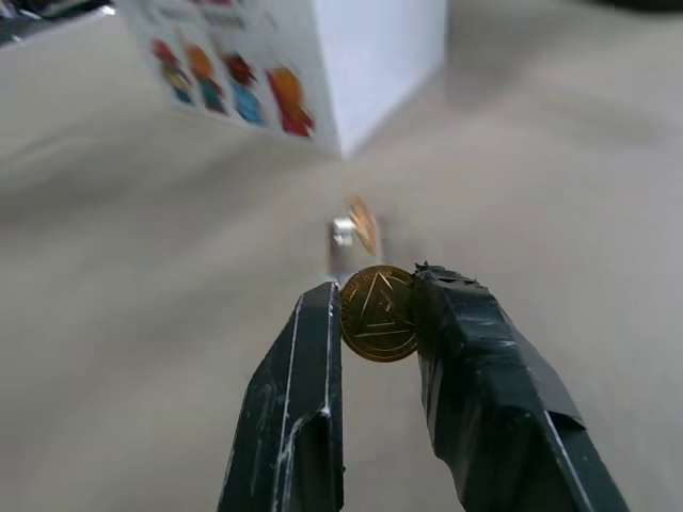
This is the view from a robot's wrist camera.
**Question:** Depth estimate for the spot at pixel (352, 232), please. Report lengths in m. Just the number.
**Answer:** 0.174

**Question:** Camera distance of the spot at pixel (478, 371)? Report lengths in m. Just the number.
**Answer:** 0.062

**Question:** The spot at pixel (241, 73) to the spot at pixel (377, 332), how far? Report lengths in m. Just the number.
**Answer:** 0.183

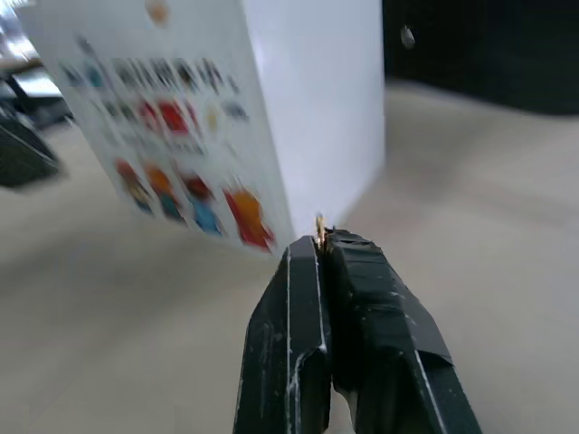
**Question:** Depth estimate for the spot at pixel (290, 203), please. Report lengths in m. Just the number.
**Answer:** 0.164

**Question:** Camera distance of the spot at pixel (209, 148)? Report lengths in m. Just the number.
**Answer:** 0.172

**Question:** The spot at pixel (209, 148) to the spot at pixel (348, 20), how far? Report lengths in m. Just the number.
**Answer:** 0.093

